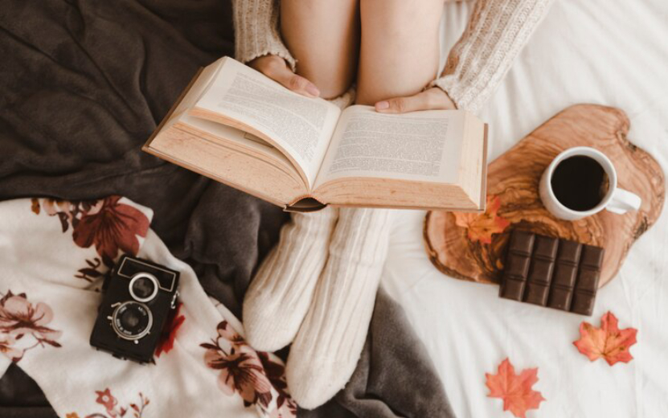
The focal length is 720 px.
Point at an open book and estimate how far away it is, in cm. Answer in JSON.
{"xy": [320, 146], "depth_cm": 68.9}
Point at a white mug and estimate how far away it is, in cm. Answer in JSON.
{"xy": [606, 202], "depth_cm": 76.3}
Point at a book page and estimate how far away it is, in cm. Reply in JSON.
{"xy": [395, 145], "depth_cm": 67.5}
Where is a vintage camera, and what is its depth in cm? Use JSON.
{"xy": [134, 309], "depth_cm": 79.7}
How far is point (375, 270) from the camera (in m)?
0.850
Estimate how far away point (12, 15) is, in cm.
84.7
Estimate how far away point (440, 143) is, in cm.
67.0
